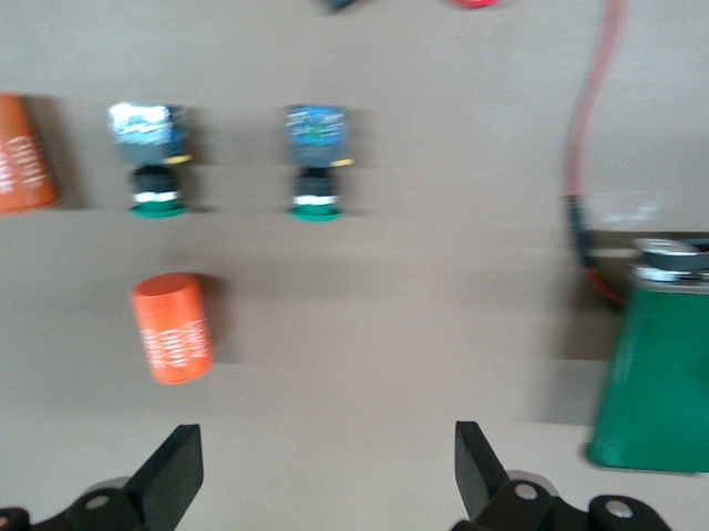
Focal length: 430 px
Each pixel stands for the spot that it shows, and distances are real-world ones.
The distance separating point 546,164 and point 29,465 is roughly 0.58 m.
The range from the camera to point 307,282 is 0.36 m.
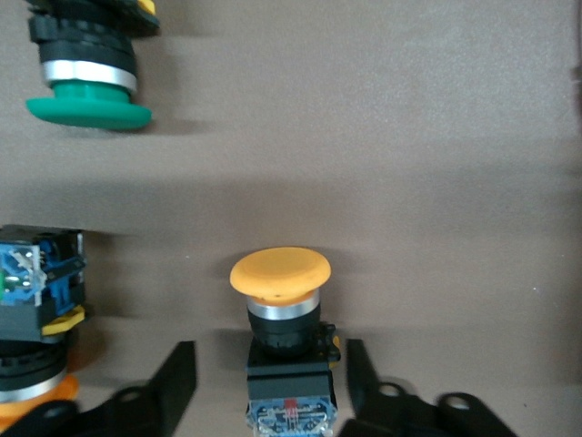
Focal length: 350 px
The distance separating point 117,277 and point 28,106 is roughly 0.08 m.
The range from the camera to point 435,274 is 0.16 m.
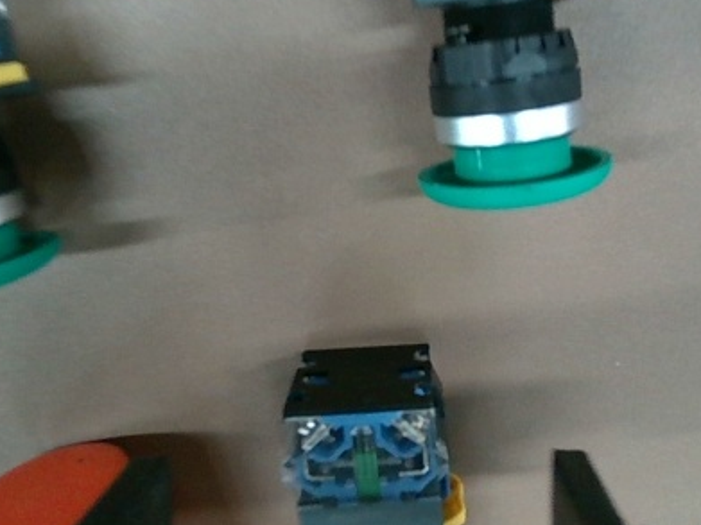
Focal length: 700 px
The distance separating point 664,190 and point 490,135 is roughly 0.06 m.
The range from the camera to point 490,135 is 0.13 m.
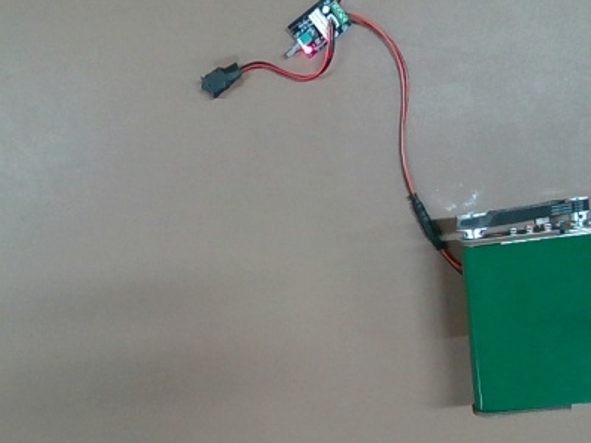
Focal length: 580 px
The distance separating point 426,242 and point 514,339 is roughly 0.12 m.
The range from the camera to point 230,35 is 0.55 m.
